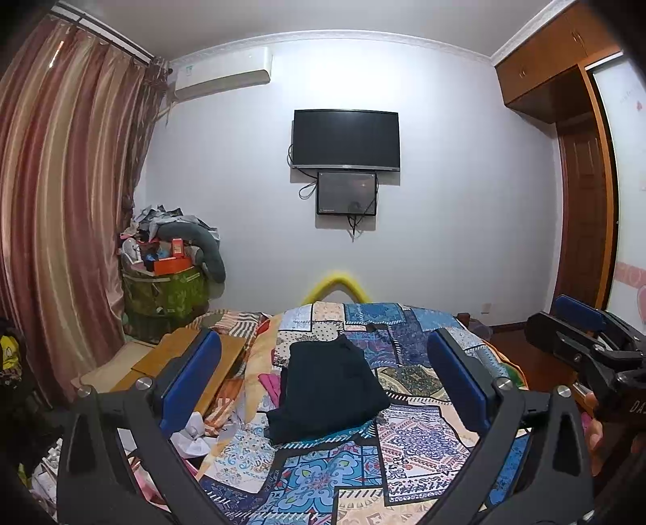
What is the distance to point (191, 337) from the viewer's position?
846mm

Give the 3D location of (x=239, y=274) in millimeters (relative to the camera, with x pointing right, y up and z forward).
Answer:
(-632, -98, 1764)

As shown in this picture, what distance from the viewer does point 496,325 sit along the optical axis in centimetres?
179.7

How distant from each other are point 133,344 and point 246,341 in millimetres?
686

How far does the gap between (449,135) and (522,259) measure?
1.227 metres

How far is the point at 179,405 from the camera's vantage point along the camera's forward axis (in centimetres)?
6.9

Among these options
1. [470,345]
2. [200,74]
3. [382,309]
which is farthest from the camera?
[200,74]

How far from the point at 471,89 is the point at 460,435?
2.222 meters

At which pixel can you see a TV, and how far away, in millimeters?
[346,139], 1481 millimeters

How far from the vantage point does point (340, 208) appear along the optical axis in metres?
1.572

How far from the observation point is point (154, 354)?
68.0cm

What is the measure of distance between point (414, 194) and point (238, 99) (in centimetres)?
147.6

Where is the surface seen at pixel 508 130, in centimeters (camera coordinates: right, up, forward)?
(153.2, 108.9, 142.9)

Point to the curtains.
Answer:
(61, 222)

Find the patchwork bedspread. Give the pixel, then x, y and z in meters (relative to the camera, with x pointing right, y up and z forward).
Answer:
(408, 440), at (0.151, -0.324, 0.343)

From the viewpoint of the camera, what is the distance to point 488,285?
171.8 cm

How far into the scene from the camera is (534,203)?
1.544 m

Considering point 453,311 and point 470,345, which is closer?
point 470,345

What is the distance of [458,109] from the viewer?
4.716 ft

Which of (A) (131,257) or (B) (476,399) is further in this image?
(A) (131,257)
